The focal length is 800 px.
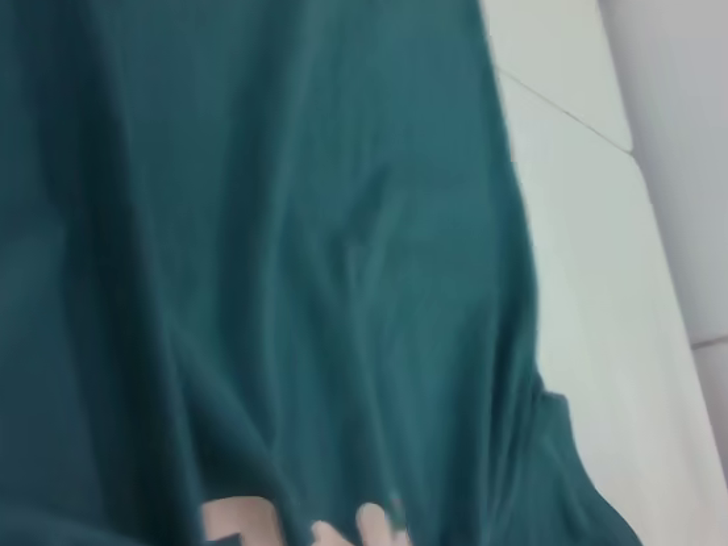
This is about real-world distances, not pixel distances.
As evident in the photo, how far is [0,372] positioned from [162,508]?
0.06 meters

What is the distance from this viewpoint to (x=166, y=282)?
0.28 m

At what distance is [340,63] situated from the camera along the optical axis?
40.7 centimetres

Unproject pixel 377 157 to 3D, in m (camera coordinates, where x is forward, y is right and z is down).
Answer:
(0.410, 0.007, -0.059)

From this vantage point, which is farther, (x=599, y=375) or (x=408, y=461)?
(x=599, y=375)

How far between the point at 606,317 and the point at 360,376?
34.2 centimetres

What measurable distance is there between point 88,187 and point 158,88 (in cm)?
6.1

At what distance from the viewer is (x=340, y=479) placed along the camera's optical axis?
31.2 centimetres

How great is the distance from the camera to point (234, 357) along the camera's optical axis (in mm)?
287

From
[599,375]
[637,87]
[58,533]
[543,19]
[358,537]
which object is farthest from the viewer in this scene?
[637,87]

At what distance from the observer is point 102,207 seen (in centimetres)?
25.5

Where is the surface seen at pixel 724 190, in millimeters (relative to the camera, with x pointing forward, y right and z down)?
(803, 360, -83)

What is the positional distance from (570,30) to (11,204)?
0.64 m

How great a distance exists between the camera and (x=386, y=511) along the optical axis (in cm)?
32.9

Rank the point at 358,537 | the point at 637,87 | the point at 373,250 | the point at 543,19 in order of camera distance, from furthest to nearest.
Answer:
the point at 637,87 → the point at 543,19 → the point at 373,250 → the point at 358,537

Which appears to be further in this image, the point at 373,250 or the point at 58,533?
the point at 373,250

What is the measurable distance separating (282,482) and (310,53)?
203mm

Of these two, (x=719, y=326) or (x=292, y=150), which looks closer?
(x=292, y=150)

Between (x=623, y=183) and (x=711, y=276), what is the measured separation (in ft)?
0.46

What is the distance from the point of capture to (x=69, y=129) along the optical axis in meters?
0.26

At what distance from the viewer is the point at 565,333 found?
1.801 ft

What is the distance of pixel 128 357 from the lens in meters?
0.24

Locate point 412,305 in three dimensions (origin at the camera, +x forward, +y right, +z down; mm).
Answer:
(393, 24, 16)
